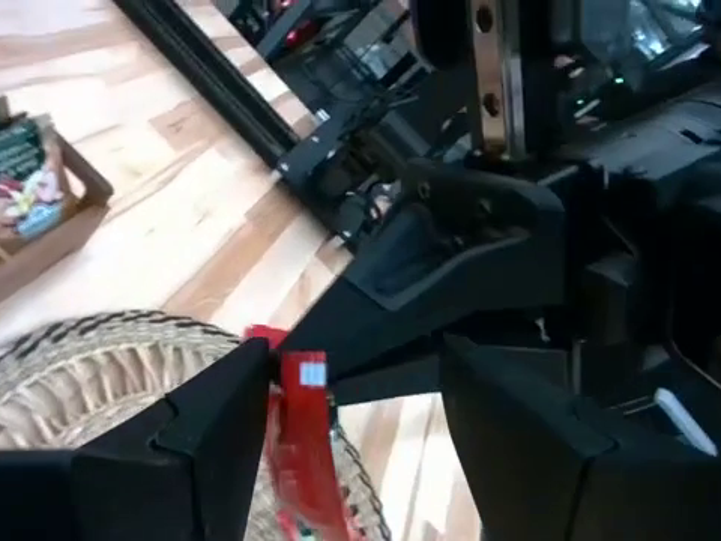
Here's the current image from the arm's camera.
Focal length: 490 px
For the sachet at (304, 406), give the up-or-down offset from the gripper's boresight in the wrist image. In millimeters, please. 3 down
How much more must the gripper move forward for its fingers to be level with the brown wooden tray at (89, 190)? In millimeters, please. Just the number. 230
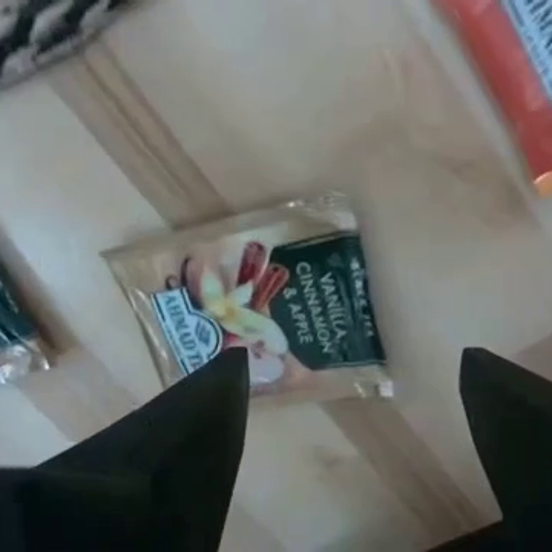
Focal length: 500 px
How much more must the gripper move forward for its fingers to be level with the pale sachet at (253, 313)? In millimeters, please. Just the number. 46
